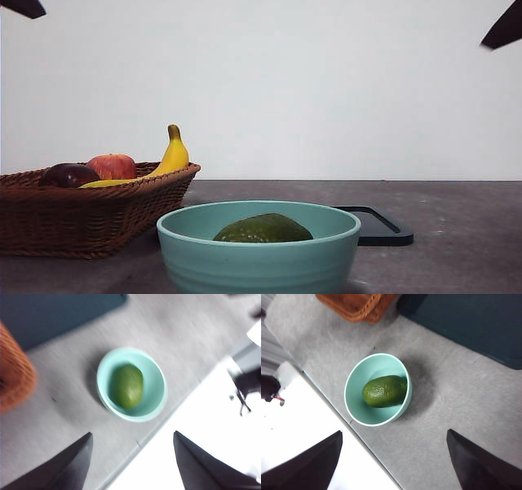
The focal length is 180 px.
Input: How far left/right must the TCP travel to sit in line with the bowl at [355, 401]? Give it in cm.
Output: To be in line with the bowl at [355, 401], the fingertips should slide 6.8 cm left.
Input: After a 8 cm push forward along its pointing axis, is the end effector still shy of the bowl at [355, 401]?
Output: yes
